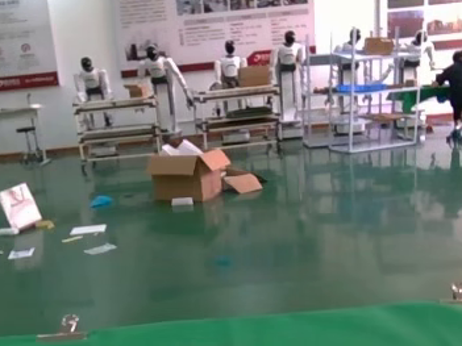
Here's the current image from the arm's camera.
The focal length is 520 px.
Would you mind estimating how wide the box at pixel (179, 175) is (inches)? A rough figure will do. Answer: It measures about 13 in.
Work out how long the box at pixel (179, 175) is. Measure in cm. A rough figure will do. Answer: I'd put the box at pixel (179, 175) at 59 cm.
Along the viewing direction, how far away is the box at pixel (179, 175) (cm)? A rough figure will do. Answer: Estimated at 431 cm.
